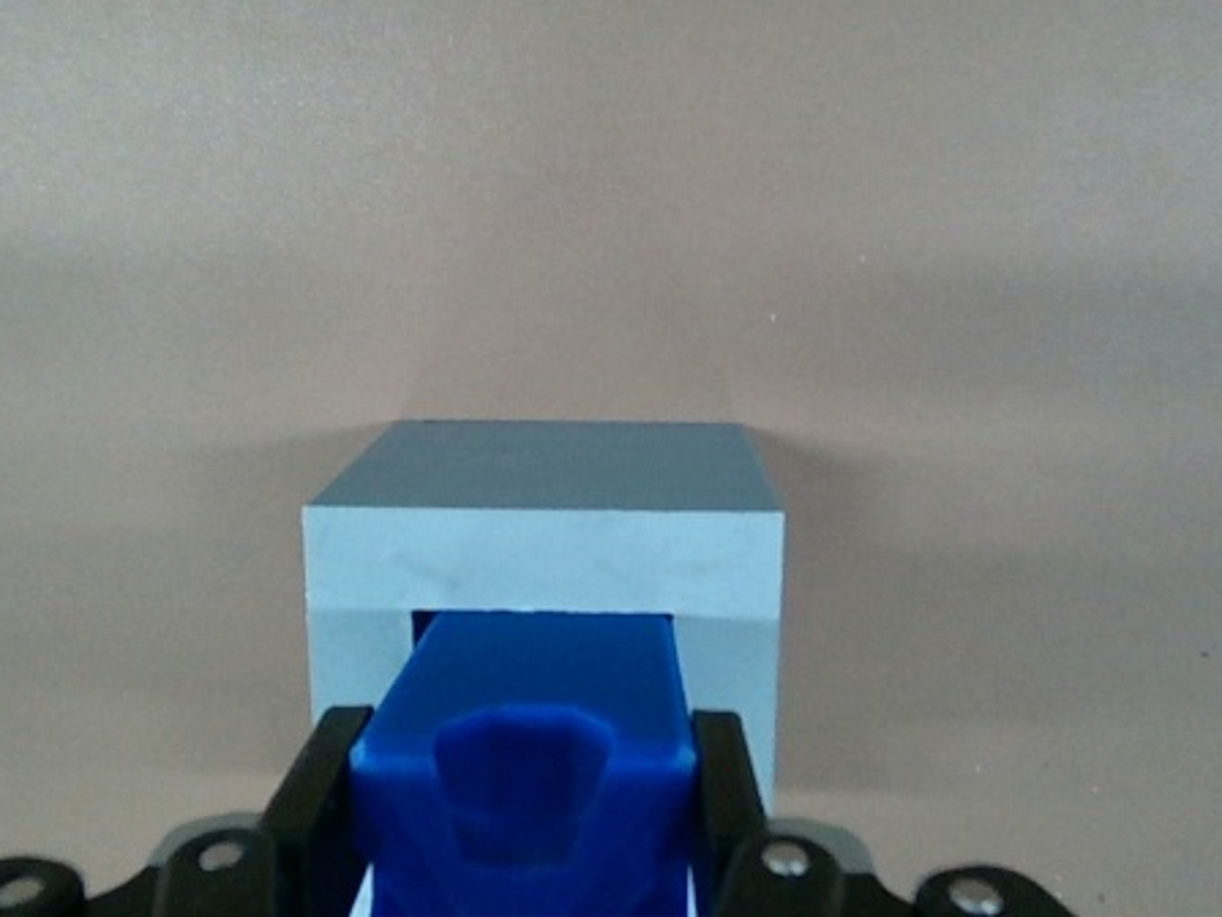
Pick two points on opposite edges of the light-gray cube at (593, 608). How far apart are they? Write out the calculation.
True size ≈ 8.7 cm
Endpoints: (306, 598), (780, 615)
Apparent size = √((780 − 306)² + (615 − 598)²) = 474 px
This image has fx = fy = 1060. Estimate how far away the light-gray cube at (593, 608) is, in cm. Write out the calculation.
Depth = focal length × true size / apparent size = 1060 × 8.7 / 474 = 19.5 cm
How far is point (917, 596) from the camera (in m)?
0.276
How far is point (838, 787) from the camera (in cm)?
28.5
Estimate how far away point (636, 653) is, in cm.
16.6
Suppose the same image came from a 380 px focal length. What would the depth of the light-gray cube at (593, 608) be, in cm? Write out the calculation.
Depth = focal length × true size / apparent size = 380 × 8.7 / 474 = 7.0 cm
